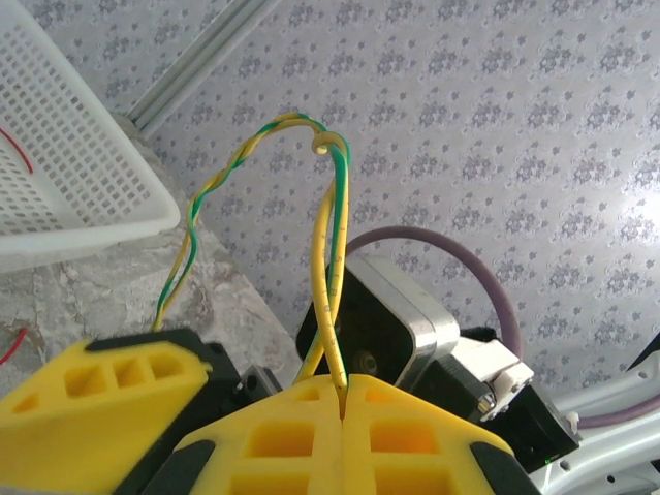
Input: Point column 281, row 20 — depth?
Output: about 0.729 metres
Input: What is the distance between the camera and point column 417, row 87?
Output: about 0.684 metres
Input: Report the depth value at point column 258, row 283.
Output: about 0.786 metres
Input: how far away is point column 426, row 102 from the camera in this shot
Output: about 0.684 metres
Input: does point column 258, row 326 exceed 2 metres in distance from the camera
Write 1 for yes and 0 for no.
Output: 0
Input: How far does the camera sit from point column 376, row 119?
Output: about 0.706 metres
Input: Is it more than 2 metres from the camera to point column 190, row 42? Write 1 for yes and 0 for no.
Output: 0
